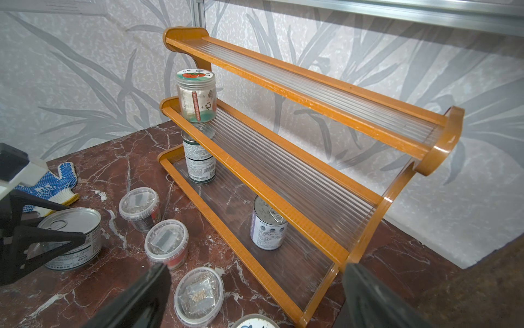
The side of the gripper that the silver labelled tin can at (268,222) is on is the right.
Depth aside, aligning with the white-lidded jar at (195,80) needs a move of thirteen centimetres left and six centimetres up.
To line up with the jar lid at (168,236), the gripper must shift left.
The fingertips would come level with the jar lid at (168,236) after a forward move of eighteen centimetres.
